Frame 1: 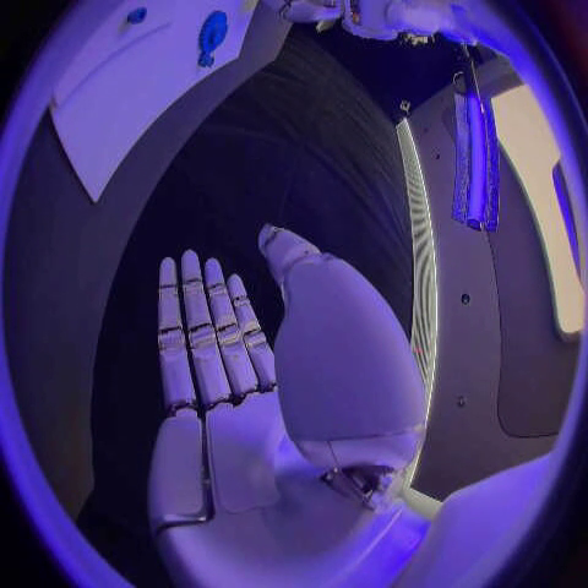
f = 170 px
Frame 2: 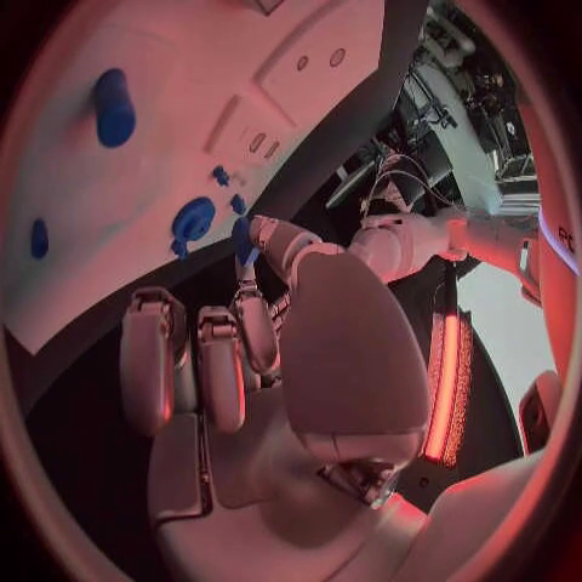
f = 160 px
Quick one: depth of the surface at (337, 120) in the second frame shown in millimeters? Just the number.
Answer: 225
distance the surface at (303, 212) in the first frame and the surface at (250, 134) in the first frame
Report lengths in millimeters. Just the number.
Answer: 420
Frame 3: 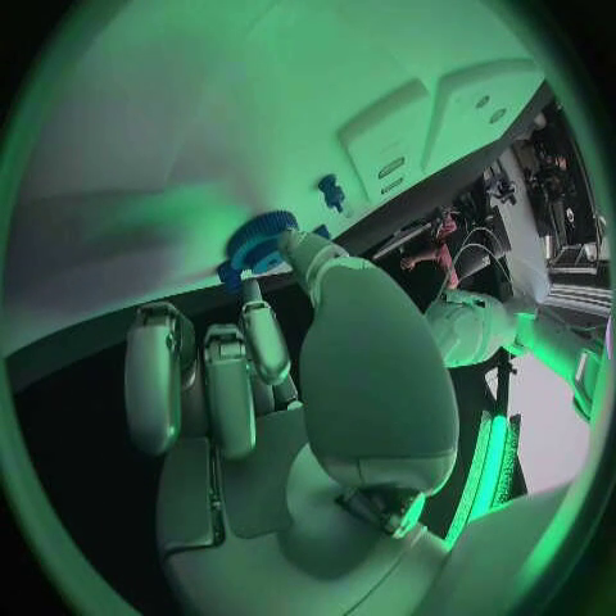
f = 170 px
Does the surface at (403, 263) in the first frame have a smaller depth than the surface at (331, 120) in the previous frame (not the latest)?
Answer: No
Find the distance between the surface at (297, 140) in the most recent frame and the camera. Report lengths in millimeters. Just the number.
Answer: 66
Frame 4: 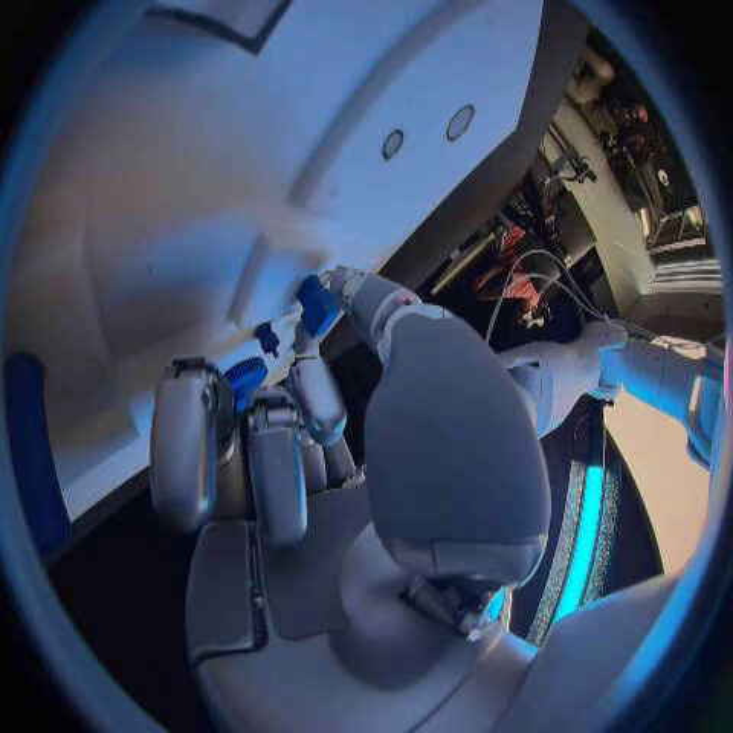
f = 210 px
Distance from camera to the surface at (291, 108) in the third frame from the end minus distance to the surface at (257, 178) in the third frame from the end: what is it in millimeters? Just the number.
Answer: -96
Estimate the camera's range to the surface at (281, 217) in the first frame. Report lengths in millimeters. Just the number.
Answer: 694
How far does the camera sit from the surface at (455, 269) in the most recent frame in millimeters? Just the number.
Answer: 1325
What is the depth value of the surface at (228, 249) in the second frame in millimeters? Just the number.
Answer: 404
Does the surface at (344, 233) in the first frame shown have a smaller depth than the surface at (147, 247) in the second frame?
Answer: No
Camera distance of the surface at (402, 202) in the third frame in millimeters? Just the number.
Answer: 232
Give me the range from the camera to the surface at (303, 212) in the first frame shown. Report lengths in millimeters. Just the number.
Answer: 742
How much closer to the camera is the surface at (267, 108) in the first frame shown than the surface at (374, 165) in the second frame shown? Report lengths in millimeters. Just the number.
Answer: 449
